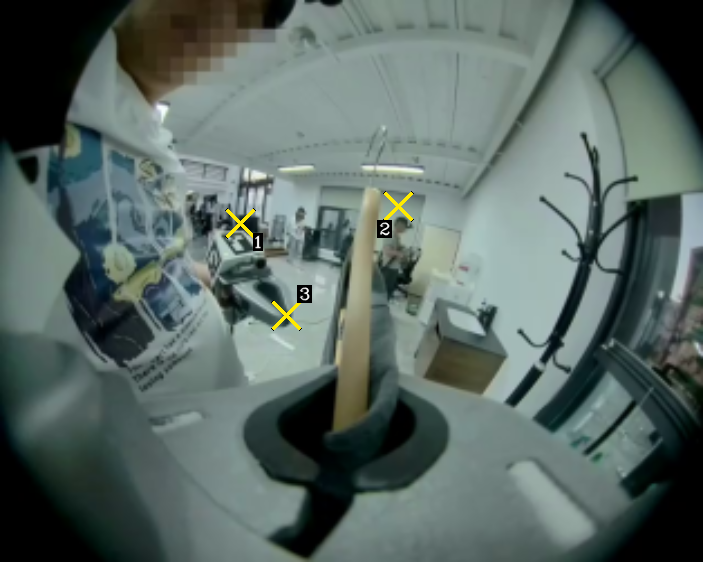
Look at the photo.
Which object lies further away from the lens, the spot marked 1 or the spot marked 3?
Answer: the spot marked 1
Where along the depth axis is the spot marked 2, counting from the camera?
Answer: 4.20 meters
